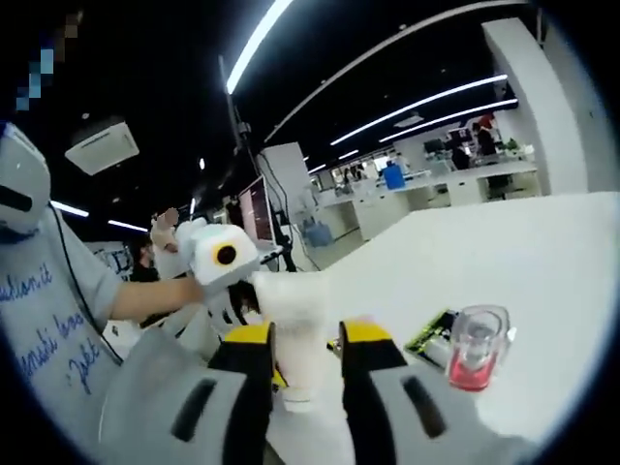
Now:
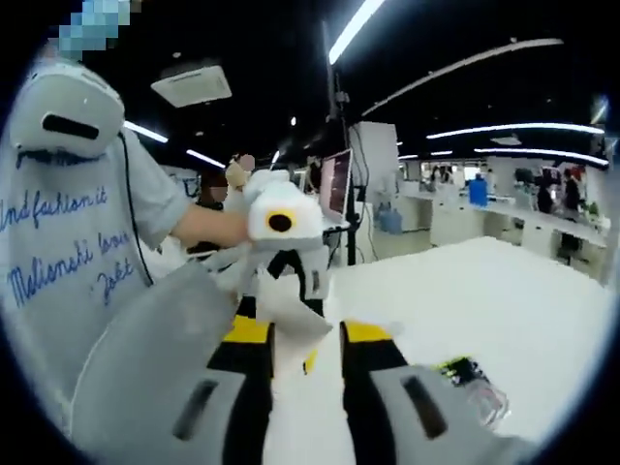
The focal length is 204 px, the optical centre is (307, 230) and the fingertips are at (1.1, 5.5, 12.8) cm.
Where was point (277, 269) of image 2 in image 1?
[234, 304]
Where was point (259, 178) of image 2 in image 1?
[184, 230]
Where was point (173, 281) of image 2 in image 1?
[141, 353]
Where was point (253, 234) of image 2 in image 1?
[203, 280]
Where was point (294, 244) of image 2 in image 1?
[243, 272]
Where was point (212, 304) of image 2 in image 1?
[185, 365]
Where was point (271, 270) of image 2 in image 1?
[233, 304]
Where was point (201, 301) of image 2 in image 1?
[174, 365]
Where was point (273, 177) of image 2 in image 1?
[197, 225]
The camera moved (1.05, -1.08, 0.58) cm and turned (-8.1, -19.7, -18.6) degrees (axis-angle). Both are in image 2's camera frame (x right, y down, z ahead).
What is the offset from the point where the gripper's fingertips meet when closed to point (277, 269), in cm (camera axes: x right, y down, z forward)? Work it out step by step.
Same point in image 1: (234, 304)
Lens distortion: too large to triangulate
Depth by eye ≈ 21.5 cm
Right of the camera ≈ -3.3 cm
Down from the camera ≈ 4.2 cm
Offset = (right, down, depth) - fingertips = (-3.3, 4.2, 21.5) - (1.1, 5.5, 12.8) = (-4.4, -1.3, 8.7) cm
Would closing now pinch that exact spot? no
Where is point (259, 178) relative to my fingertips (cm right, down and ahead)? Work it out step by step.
Same point in image 1: (184, 230)
Lens distortion: too large to triangulate
Depth by eye ≈ 21.3 cm
Right of the camera ≈ -5.3 cm
Down from the camera ≈ -5.7 cm
Offset = (right, down, depth) - fingertips = (-5.3, -5.7, 21.3) - (1.1, 5.5, 12.8) = (-6.4, -11.2, 8.5) cm
Would closing now pinch that exact spot? no
